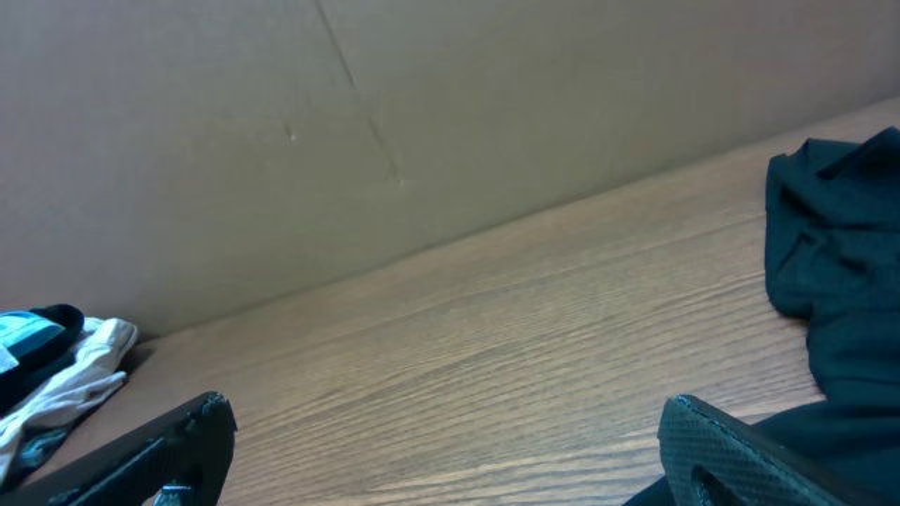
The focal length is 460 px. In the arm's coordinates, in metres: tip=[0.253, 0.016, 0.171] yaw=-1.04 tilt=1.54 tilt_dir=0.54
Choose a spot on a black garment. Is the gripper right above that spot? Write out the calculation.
Black garment: at (833, 184)
Where the gripper would land: below the image
Gap right in the image ≈ 0.280 m
Gap up in the image ≈ 0.290 m
Image right, in the arm's axes = (cos(yaw), sin(yaw)) = (cos(-1.04), sin(-1.04)) = (0.506, -0.862)
Image up, in the arm's axes = (-sin(yaw), cos(yaw)) = (0.862, 0.506)
Move = gap right × image right + gap up × image up = 0.280 × (0.506, -0.862) + 0.290 × (0.862, 0.506) = (0.392, -0.095) m
New position = tip + move = (0.253, 0.016) + (0.392, -0.095) = (0.645, -0.079) m
Length of the move = √(0.392² + (-0.095)²) = 0.403 m
Lined up (within 0.02 m)? 0.403 ≥ 0.02, so no
